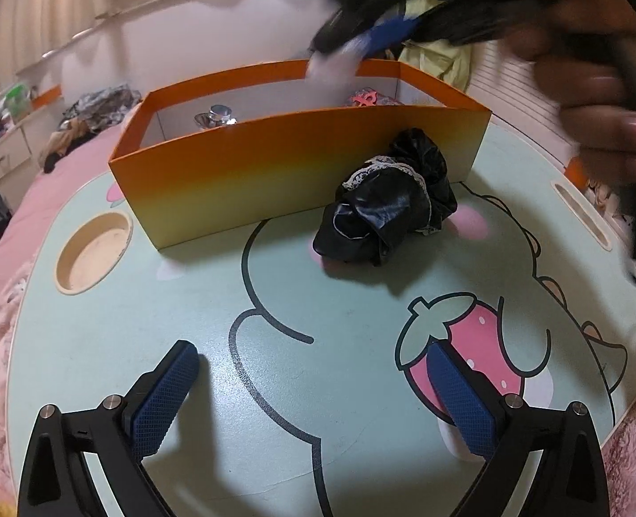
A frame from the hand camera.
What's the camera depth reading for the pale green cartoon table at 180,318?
12.0 cm
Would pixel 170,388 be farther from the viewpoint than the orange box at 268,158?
no
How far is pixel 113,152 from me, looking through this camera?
10.1 cm
